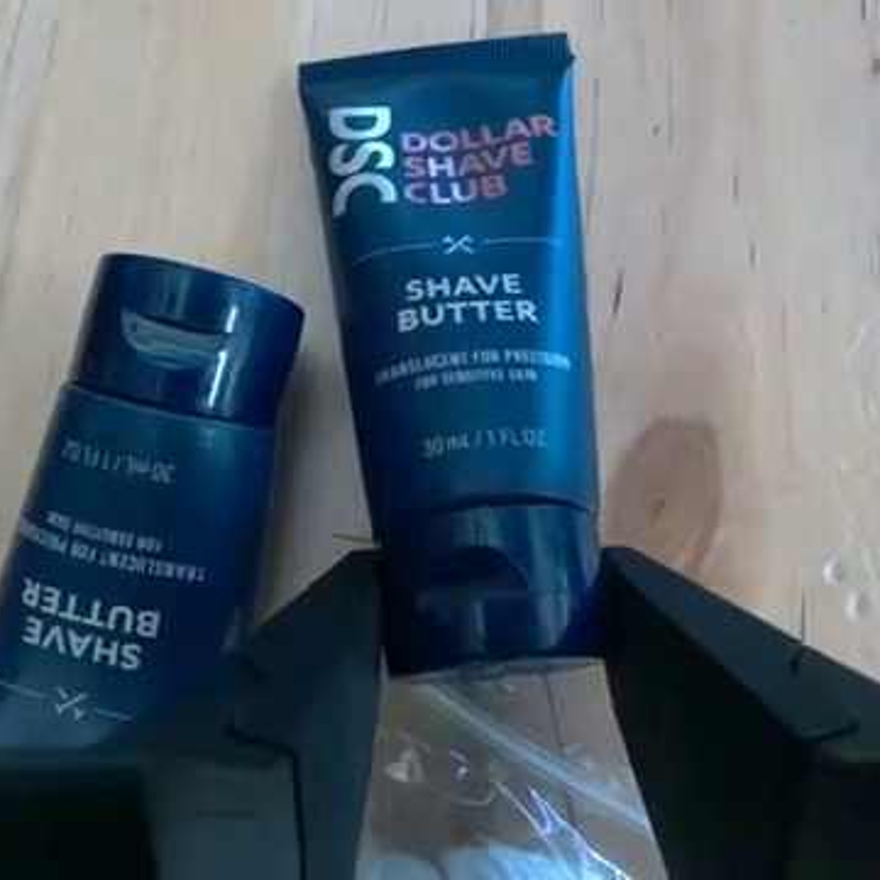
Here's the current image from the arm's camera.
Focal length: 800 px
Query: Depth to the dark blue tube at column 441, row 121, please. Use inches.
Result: 4.7
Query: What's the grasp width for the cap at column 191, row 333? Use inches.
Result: 0.7
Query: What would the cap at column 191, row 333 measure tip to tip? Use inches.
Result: 1.1
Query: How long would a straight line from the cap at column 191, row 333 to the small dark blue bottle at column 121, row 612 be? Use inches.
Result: 1.4
